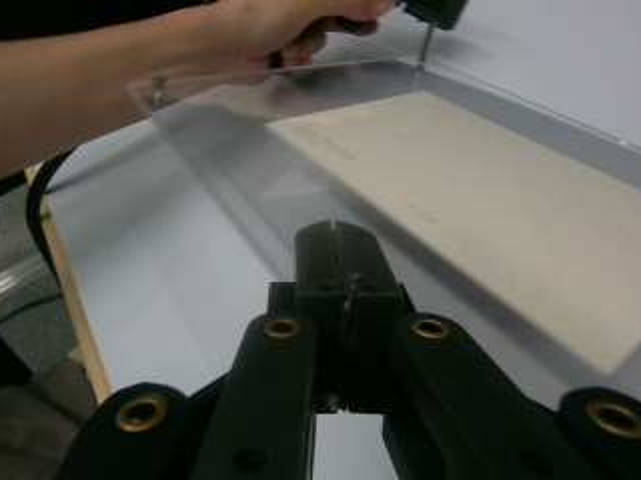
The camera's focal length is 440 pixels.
sensor-to-point at x=111, y=193 distance:
339 mm.
the point at x=391, y=363 z distance from camera:
78 mm.
camera depth of the point at x=65, y=185:
357 mm.
